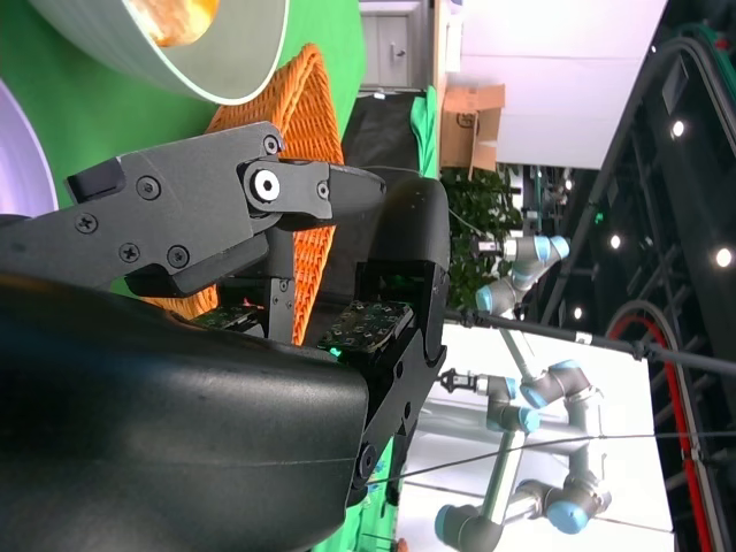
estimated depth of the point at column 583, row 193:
5.07m
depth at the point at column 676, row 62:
3.88m
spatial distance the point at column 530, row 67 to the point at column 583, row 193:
3.21m
